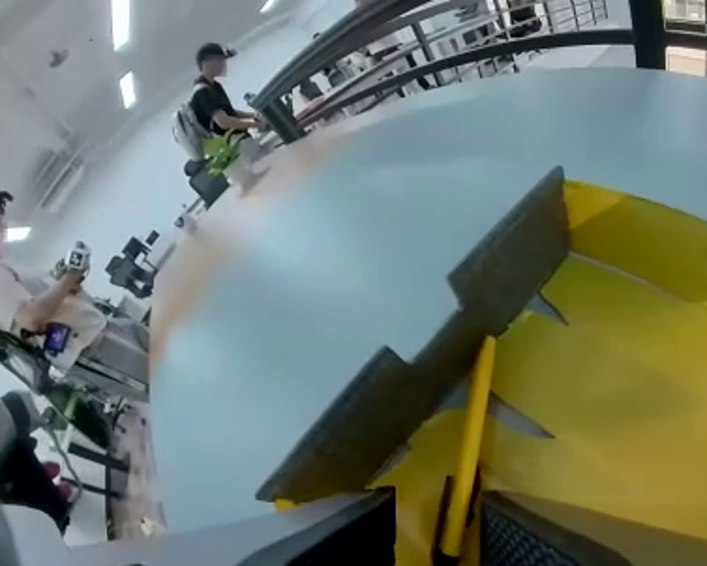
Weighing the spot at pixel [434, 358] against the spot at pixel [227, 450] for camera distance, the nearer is the spot at pixel [434, 358].
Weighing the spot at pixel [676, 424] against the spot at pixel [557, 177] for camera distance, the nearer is the spot at pixel [676, 424].
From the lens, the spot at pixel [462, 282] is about 11cm away.
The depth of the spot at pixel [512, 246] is 12cm.
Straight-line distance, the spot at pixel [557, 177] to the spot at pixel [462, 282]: 8cm.
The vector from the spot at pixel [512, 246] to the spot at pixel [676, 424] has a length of 11cm.
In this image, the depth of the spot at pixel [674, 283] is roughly 8cm.
